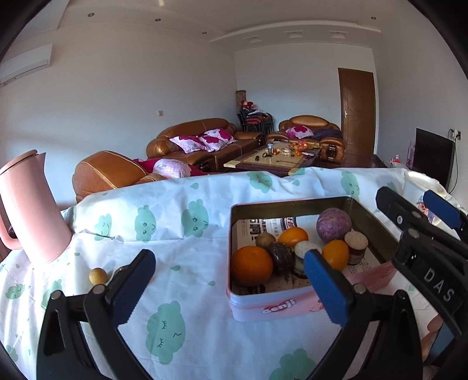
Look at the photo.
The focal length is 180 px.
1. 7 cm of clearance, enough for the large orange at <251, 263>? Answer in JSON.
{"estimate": true}
